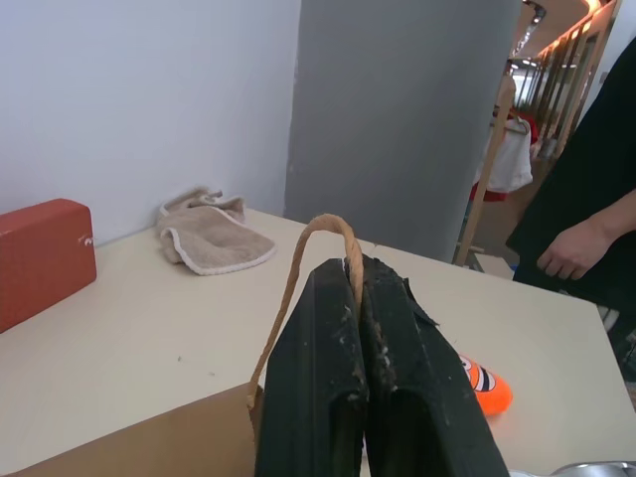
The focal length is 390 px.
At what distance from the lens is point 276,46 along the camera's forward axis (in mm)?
918

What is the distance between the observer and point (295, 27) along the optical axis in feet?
3.140

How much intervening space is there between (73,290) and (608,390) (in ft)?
2.294

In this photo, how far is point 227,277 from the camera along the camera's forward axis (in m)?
0.625

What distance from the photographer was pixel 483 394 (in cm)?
39.4

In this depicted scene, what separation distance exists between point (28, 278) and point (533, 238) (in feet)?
3.044

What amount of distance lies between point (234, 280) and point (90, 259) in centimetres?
20.6

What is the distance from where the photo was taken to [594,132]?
81.7cm

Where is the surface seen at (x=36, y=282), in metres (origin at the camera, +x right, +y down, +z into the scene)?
(-0.352, 0.052, 0.493)

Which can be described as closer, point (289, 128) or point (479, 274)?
point (479, 274)

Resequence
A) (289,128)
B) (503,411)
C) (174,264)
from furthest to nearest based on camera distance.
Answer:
(289,128)
(174,264)
(503,411)

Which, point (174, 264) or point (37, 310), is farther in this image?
point (174, 264)

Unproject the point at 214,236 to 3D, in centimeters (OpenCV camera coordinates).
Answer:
(-18.2, -0.9, 70.3)

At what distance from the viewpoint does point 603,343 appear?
55.4 centimetres

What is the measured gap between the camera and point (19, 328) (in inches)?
18.75

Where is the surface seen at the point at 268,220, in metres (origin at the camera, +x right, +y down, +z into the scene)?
(-0.103, -0.046, 0.853)

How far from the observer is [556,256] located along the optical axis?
0.781 meters

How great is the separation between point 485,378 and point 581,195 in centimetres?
61.1

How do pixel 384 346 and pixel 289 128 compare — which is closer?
pixel 384 346

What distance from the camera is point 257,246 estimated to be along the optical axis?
2.331ft

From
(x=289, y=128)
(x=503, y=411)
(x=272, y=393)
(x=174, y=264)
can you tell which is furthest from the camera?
(x=289, y=128)

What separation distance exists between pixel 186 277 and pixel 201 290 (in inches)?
1.81

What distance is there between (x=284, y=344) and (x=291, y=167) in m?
1.081
